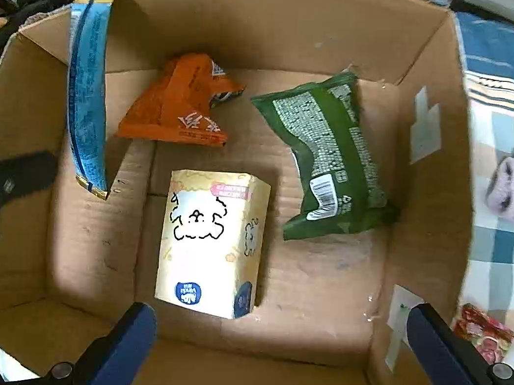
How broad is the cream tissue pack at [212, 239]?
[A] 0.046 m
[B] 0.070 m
B

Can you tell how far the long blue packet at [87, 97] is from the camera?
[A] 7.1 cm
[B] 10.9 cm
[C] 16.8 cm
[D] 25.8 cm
C

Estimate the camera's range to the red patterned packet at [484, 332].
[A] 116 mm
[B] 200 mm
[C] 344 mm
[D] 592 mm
B

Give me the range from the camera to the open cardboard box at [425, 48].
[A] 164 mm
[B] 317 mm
A

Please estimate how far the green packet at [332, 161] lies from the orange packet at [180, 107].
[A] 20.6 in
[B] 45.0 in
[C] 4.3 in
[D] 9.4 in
C

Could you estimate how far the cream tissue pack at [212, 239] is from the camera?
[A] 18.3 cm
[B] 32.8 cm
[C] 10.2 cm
A

